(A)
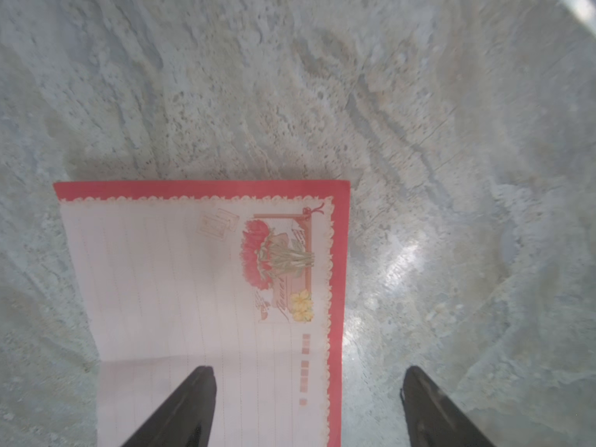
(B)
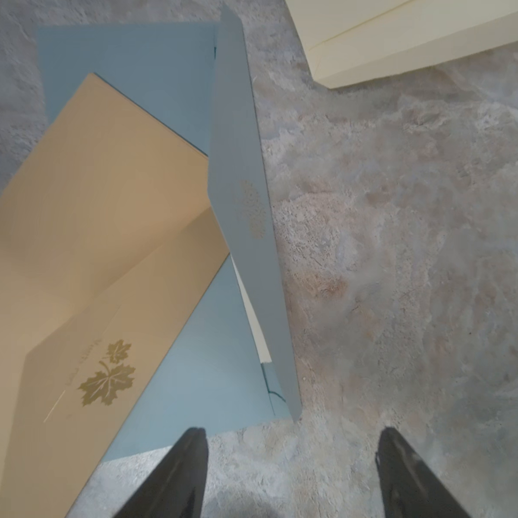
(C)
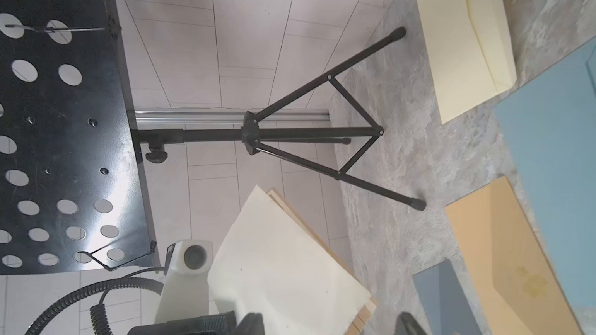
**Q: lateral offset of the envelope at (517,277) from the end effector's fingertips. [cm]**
23.3 right

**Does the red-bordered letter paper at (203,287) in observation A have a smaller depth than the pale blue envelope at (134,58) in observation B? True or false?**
True.

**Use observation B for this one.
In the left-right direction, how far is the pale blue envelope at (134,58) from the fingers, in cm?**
9.1 left

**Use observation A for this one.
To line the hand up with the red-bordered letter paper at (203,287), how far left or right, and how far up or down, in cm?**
5.1 left / 0.7 up

